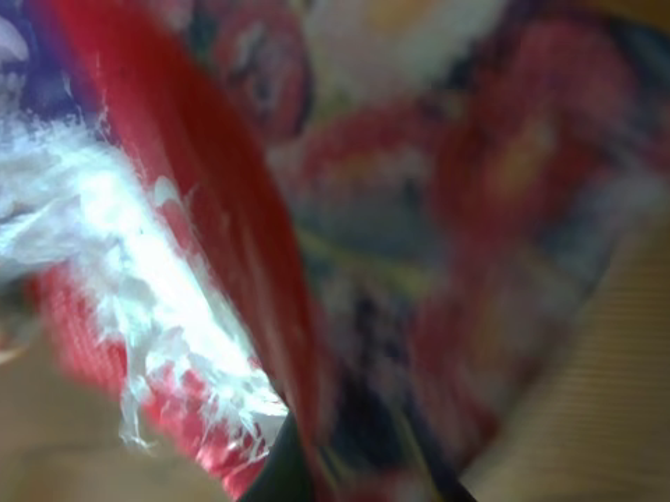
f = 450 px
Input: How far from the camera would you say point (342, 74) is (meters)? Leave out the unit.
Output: 0.12
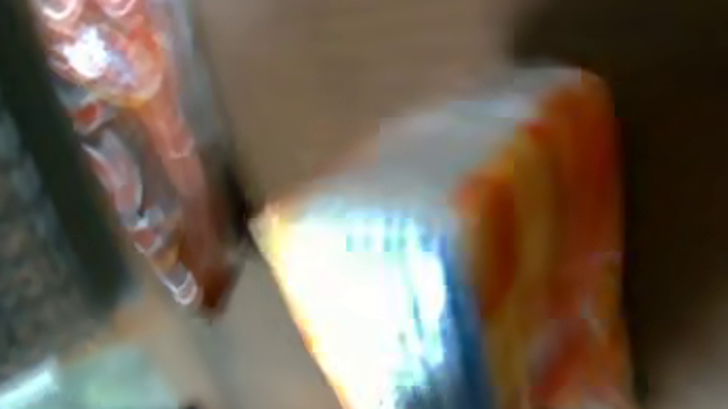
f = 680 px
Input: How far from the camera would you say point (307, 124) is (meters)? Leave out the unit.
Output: 0.18
